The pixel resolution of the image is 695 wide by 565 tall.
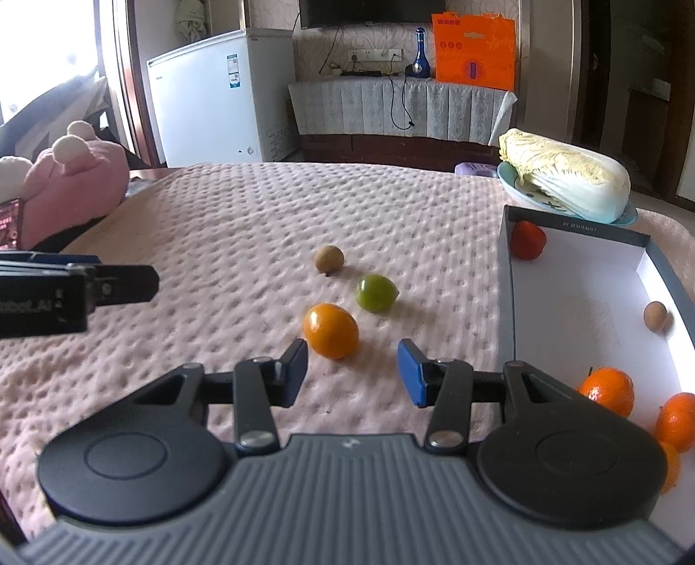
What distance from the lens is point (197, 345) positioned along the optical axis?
213 millimetres

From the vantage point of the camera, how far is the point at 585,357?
0.176 m

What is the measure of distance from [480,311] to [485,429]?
103 millimetres

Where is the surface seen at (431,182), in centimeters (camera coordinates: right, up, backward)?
(10.7, 11.3, -41.4)

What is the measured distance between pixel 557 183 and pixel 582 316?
0.196m

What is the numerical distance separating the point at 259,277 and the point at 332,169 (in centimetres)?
25.9

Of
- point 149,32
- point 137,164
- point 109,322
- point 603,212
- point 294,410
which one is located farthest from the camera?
point 149,32

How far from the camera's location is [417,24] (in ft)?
4.932

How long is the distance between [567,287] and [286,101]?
77.76 inches

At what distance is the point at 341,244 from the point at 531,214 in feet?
0.607

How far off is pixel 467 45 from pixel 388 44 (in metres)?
0.644

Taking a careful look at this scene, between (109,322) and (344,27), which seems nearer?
(109,322)

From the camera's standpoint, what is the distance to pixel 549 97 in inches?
58.43

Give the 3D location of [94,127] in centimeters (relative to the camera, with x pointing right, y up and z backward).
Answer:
(-100.6, 54.6, -86.5)

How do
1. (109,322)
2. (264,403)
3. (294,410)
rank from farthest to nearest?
(109,322)
(294,410)
(264,403)

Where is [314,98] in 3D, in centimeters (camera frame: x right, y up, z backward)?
(-21.0, 94.4, -163.1)

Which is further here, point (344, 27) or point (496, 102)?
point (344, 27)

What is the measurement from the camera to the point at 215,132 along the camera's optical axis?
166.7 centimetres

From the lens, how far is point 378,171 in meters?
0.459

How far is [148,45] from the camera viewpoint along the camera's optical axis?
151.2 cm

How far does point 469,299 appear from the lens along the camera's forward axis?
240mm

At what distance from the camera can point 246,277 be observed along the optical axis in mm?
276

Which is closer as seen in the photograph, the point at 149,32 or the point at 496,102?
the point at 496,102
